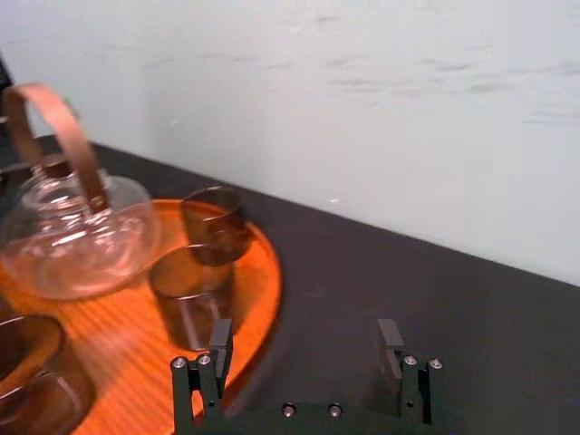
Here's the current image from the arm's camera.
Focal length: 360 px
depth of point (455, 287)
around 34.4 cm
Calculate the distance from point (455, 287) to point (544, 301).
around 7.7 cm
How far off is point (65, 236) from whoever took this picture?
around 30.7 cm
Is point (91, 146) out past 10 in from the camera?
yes
